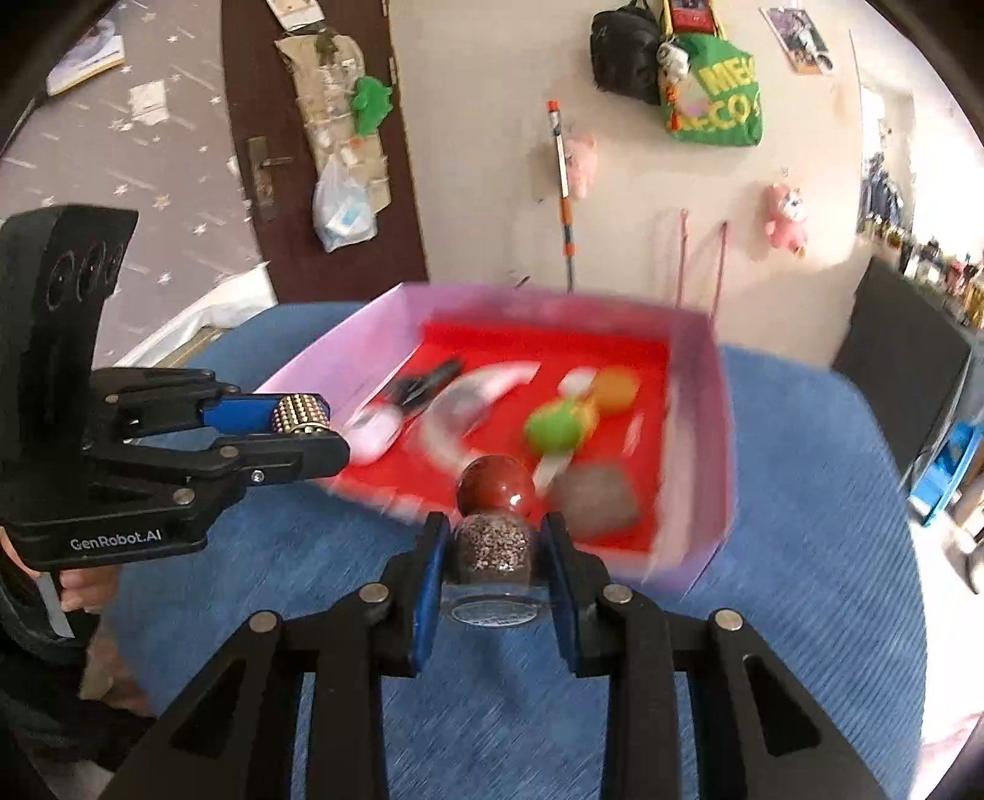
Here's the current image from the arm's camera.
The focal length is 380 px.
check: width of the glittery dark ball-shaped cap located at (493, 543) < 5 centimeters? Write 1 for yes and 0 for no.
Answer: 1
